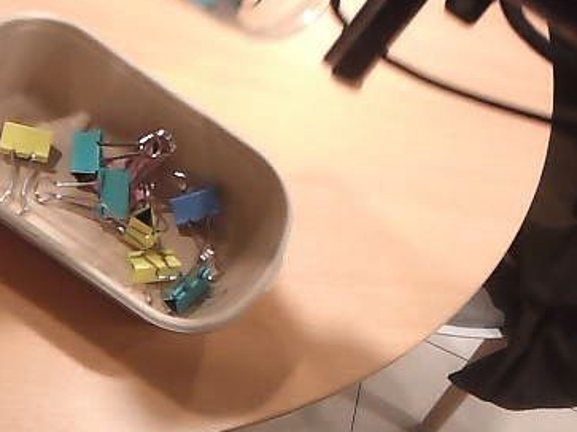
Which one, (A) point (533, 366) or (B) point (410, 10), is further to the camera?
(A) point (533, 366)

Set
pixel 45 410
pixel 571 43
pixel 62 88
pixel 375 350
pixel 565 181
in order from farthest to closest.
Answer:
pixel 565 181 → pixel 375 350 → pixel 62 88 → pixel 45 410 → pixel 571 43

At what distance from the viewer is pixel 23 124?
0.378 m

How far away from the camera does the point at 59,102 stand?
390 mm

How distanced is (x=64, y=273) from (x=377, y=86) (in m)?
0.261

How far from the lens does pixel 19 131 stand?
0.366 meters

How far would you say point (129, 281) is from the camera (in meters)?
0.360

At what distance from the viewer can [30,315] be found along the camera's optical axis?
0.343m

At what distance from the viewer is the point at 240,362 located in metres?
0.378

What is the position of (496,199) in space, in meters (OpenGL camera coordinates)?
(0.140, 0.012, -0.507)

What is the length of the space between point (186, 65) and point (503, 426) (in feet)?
3.508

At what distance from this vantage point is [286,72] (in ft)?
1.579

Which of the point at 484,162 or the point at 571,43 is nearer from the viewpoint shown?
the point at 571,43

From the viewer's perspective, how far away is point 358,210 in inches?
17.93

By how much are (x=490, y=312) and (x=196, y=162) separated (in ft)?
1.702

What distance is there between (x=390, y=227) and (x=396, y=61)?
0.452ft

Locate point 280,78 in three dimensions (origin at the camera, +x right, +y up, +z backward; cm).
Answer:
(-0.5, 9.1, -47.7)

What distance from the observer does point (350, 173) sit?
1.528 ft

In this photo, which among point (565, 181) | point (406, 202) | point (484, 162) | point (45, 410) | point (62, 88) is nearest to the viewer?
point (45, 410)

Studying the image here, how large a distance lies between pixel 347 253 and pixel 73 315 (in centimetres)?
16.8

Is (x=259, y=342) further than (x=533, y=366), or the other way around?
(x=533, y=366)

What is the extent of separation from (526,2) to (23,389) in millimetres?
265

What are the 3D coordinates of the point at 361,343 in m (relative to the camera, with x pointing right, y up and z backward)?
(0.041, -0.072, -0.414)
